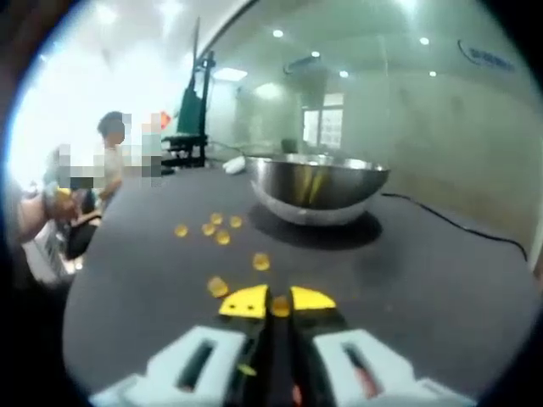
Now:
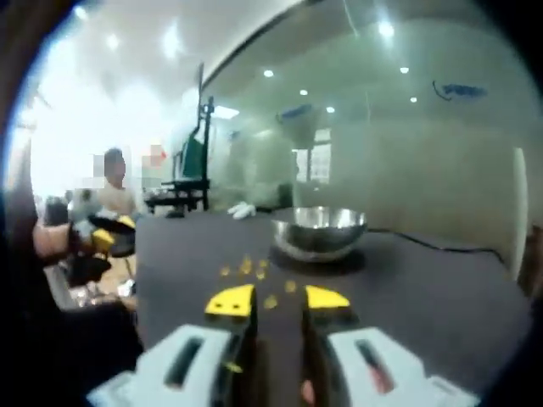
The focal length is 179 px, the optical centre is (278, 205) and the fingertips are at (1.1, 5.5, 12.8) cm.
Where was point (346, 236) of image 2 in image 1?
[354, 188]
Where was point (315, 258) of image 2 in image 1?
[307, 217]
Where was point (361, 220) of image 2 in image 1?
[376, 167]
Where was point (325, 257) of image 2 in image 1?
[322, 217]
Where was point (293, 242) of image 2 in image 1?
[278, 193]
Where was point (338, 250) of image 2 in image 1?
[341, 208]
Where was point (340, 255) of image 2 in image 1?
[344, 218]
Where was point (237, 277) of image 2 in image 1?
[200, 239]
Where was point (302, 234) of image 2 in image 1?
[290, 182]
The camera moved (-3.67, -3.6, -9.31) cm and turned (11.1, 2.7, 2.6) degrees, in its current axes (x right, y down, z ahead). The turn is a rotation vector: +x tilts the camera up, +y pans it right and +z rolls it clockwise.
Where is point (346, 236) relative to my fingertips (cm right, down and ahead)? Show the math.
Same point in image 1: (354, 188)
Lens distortion: too large to triangulate
Depth by eye ≈ 25.6 cm
Right of the camera ≈ 10.3 cm
Down from the camera ≈ 4.8 cm
From the fingertips = (right, down, depth) − fingertips = (10.3, 4.8, 25.6) − (1.1, 5.5, 12.8) = (9.2, -0.7, 12.8) cm
Is that point where the fingertips would close? no
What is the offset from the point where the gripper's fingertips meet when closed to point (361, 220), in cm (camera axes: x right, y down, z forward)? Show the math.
Same point in image 1: (376, 167)
Lens distortion: too large to triangulate
Depth by eye ≈ 33.2 cm
Right of the camera ≈ 16.5 cm
Down from the camera ≈ 2.9 cm
From the fingertips = (right, down, depth) − fingertips = (16.5, 2.9, 33.2) − (1.1, 5.5, 12.8) = (15.4, -2.6, 20.4) cm
Is that point where the fingertips would close? no
